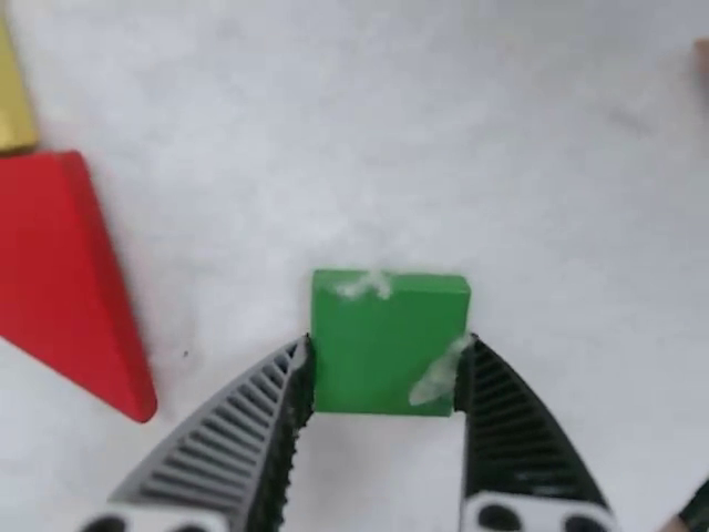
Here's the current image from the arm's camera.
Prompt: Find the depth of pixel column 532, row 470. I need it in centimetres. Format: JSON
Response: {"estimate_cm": 8.3}

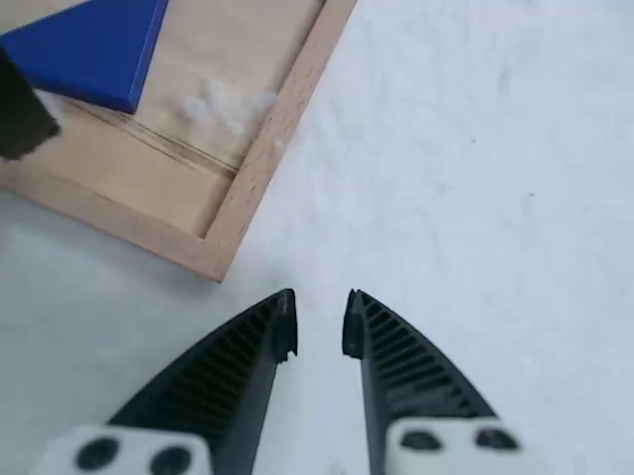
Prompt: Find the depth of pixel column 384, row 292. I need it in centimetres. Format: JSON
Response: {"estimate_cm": 15.5}

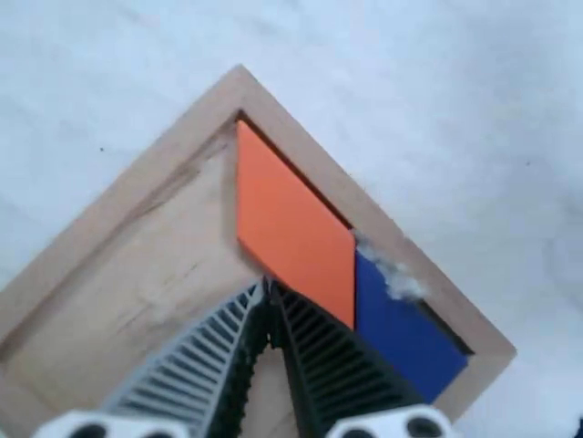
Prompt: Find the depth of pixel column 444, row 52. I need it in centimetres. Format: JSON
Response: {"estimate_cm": 12.9}

